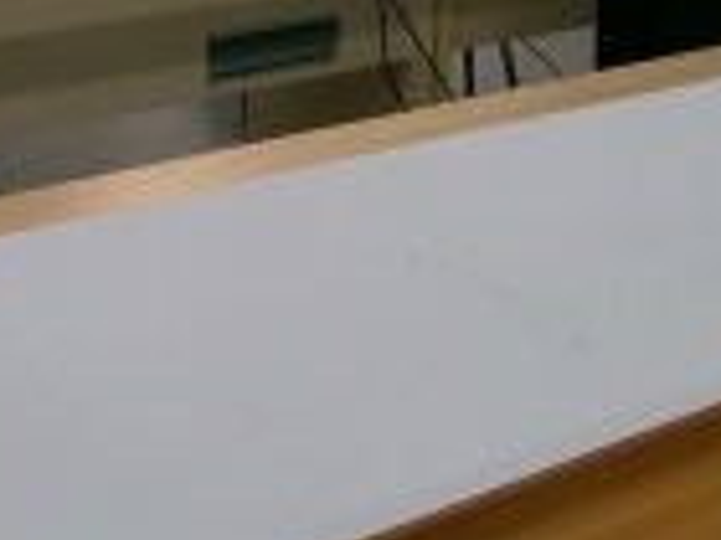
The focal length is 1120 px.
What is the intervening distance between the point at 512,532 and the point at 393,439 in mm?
49

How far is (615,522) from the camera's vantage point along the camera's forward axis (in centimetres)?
25.2

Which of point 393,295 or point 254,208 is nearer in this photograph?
point 393,295

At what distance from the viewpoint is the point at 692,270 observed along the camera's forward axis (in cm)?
38.0

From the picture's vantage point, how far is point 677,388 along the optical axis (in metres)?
0.31

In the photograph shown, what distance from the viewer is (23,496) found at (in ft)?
0.83

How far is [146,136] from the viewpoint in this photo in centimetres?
192.4

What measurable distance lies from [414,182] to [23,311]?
17.1cm

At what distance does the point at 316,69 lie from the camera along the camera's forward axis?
1643 millimetres

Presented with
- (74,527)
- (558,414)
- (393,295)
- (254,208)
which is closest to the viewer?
(74,527)

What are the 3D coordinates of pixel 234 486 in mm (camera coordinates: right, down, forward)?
(-30, 51, 261)

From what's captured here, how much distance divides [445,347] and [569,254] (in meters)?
0.08

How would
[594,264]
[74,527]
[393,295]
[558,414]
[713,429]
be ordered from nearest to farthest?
[74,527] → [713,429] → [558,414] → [393,295] → [594,264]

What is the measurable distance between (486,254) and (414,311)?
51mm

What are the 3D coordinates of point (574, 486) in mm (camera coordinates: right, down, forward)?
(45, 47, 252)

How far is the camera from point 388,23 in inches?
65.84

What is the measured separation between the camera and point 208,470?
26.7 centimetres

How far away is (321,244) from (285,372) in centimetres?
9.1

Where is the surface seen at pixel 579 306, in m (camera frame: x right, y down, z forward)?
(0.063, 0.011, 0.353)

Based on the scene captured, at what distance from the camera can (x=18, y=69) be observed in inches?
55.07

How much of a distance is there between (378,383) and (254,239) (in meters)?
0.11

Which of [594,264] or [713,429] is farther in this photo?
[594,264]

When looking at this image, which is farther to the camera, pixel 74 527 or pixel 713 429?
pixel 713 429
